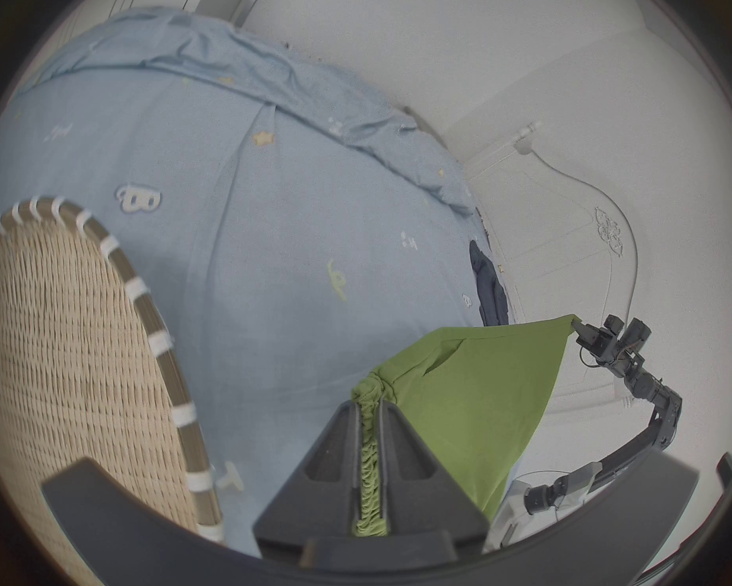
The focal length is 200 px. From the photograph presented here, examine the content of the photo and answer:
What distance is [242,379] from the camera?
0.465ft

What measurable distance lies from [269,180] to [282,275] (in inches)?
5.07

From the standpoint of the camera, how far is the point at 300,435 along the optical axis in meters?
0.153

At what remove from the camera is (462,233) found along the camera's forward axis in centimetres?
64.6

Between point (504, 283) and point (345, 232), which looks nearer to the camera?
point (345, 232)

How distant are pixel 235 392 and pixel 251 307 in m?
0.073

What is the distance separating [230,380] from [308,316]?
94 mm

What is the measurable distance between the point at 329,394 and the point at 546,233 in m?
1.083

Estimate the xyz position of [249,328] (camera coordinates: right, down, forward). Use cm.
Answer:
(-10.0, 3.0, 16.0)

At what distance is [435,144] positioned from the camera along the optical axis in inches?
24.84

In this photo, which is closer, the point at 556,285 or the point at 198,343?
the point at 198,343

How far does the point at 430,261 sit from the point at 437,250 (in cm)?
6.5

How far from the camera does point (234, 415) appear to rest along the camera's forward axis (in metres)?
0.127

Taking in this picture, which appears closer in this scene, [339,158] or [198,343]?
[198,343]

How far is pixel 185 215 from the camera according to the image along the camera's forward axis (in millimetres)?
146

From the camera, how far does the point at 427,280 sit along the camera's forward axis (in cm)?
38.0

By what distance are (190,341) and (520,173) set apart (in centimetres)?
133.6

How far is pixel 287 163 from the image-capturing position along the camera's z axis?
25.0 cm

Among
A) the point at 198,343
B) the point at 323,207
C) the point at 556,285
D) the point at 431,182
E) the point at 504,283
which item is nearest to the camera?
the point at 198,343

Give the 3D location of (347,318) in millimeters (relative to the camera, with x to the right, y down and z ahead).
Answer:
(-21, 29, 232)

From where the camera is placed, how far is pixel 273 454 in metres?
0.132

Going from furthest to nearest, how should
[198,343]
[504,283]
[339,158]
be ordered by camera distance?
[504,283] > [339,158] > [198,343]

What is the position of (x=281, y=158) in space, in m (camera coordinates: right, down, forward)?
(-0.119, -0.190, 0.245)
